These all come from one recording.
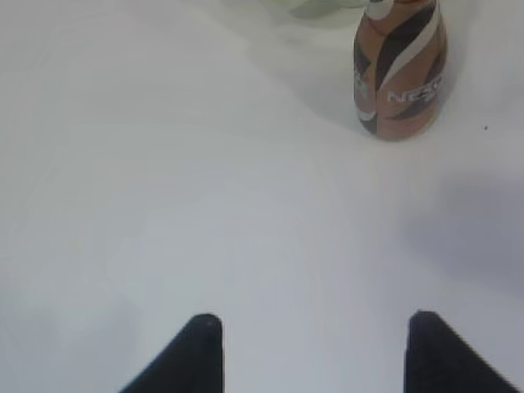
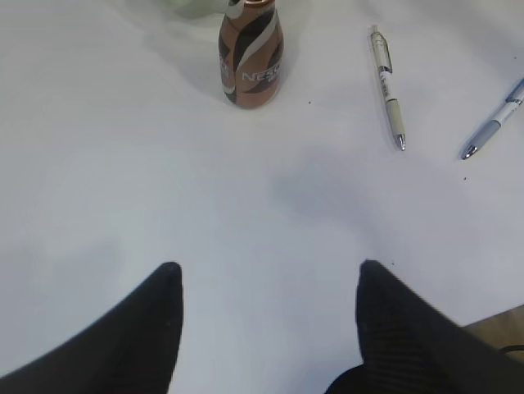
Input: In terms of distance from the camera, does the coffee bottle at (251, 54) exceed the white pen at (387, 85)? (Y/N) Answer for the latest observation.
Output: N
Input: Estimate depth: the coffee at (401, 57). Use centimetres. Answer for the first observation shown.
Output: about 33 cm
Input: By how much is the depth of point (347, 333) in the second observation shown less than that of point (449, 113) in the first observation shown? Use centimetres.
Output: 6 cm
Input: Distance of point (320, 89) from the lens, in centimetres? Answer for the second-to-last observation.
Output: about 44 cm
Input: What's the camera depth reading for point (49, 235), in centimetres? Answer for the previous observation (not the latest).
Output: about 43 cm
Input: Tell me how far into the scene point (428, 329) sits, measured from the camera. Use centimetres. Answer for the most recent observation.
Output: about 8 cm
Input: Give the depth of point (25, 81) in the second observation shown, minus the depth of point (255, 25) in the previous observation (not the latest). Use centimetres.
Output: -7 cm
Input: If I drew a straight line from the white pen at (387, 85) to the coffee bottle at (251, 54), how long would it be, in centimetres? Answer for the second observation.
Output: about 17 cm
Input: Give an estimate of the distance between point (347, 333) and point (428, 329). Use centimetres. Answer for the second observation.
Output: about 29 cm
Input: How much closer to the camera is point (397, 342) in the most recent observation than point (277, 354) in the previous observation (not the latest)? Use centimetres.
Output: 29 cm
